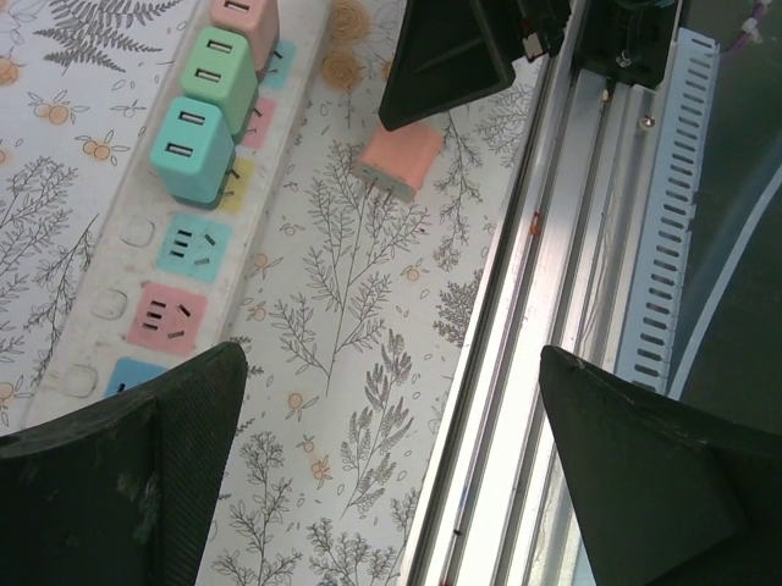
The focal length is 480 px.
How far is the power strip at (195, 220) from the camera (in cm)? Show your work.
True size ≈ 8.0 cm
Edges: (119, 190), (255, 245)
Size in the image = √((255 − 119)² + (245 − 190)²) = 147 px
Distance from the camera = focal length × true size ÷ size in the image = 480 × 8.0 ÷ 147 = 26.1 cm
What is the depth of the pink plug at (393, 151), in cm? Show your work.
True size ≈ 3.9 cm
Edges: (372, 140), (428, 169)
Size in the image = √((428 − 372)² + (169 − 140)²) = 63 px
Distance from the camera = focal length × true size ÷ size in the image = 480 × 3.9 ÷ 63 = 29.7 cm
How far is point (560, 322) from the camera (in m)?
0.319
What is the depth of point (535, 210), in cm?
34.0
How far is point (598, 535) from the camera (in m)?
0.106
